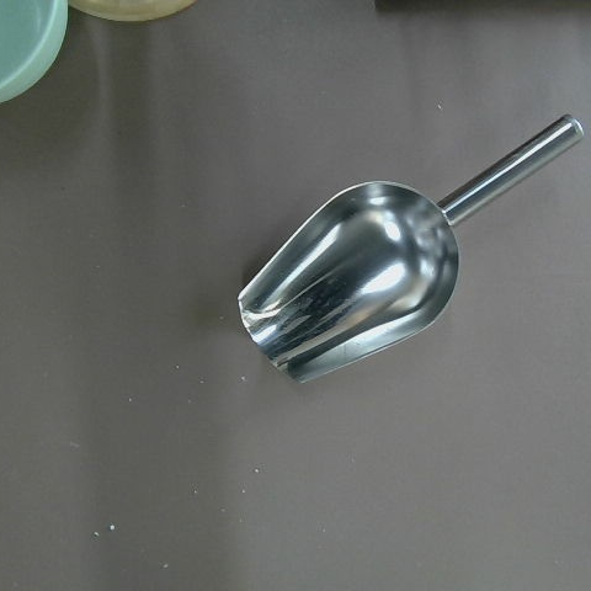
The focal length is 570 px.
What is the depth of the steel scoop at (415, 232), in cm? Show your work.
Real span ~ 7.8 cm
Edges: (365, 182), (457, 274)
Apparent span = sqrt((457 - 365)**2 + (274 - 182)**2) = 130 px
Depth = focal length * real span / apparent span = 570 * 7.8 / 130 = 34.2 cm
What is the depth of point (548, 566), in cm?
39.9
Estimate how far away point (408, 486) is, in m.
0.39
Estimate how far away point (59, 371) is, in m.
0.37
